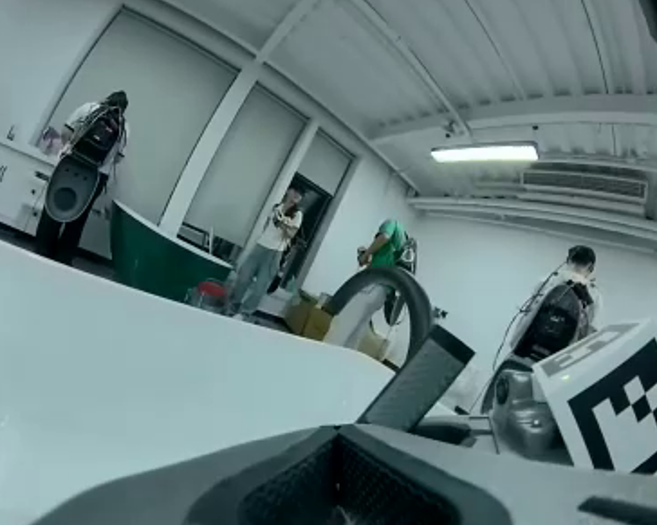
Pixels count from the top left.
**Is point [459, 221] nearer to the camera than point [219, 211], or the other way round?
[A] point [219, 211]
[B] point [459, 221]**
A

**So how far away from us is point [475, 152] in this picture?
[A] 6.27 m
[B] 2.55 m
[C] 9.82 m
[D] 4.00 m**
B

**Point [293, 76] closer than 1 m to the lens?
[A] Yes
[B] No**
B

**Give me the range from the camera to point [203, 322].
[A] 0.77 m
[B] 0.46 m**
A

